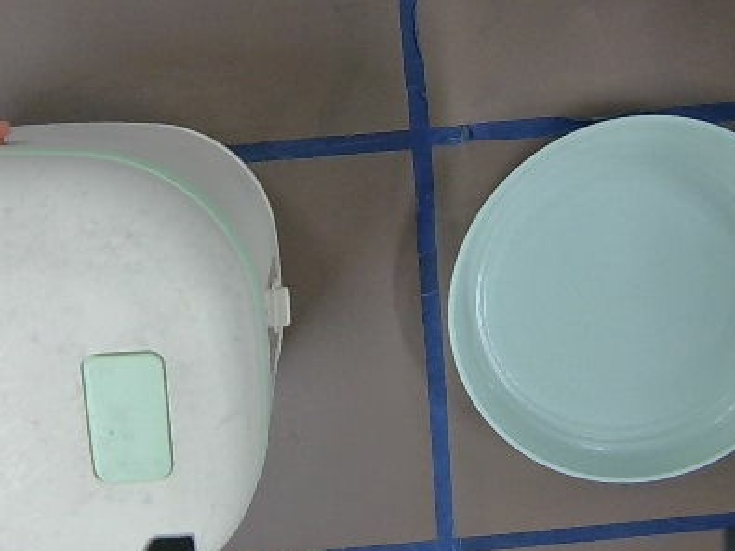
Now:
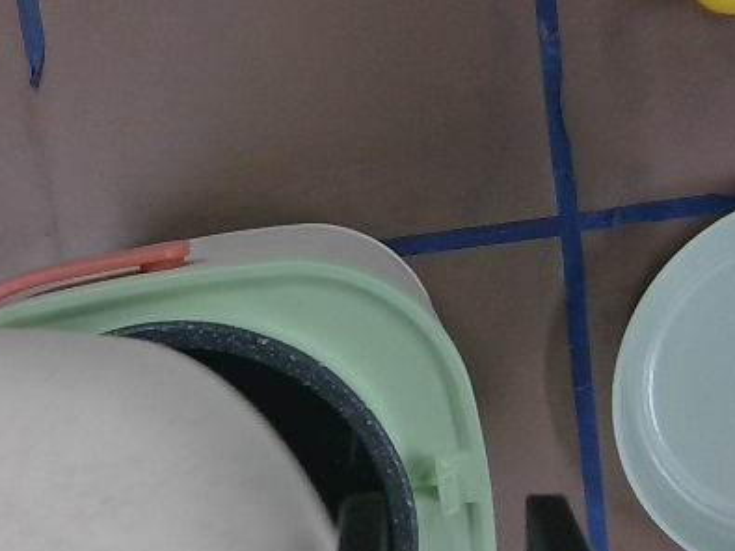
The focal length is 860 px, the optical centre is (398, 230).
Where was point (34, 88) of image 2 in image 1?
out of view
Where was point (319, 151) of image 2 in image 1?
[179, 56]
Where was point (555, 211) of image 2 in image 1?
[407, 125]
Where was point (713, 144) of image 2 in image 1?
[560, 68]
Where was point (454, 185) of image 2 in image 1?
[311, 96]
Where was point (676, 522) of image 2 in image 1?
[506, 421]
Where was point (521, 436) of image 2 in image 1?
[369, 338]
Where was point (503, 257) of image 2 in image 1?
[356, 168]
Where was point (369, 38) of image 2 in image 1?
out of view
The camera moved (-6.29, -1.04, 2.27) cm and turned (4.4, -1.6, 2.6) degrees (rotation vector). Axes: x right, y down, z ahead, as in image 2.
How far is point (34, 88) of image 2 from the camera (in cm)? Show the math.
Match in image 1: out of view, so can't triangulate
Depth by eye ≈ 41.2 cm
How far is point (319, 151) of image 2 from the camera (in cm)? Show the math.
Match in image 1: (179, 56)
Lens distortion: small
Without the rotation = (179, 56) rotated by (-4.4, 1.6, -2.6) degrees = (201, 134)
Parallax in x = 201 − 319 = -118 px
Pixels from centre = 201 − 398 = -197 px
Depth = (focal length × move right − pixels from centre × move ahead) / parallax = (860 × (-6.29) − (-197) × 2.27) / (-118) = (-5409.4 − (-447.19)) / (-118) = -4962.21 / (-118) = 42.1 cm
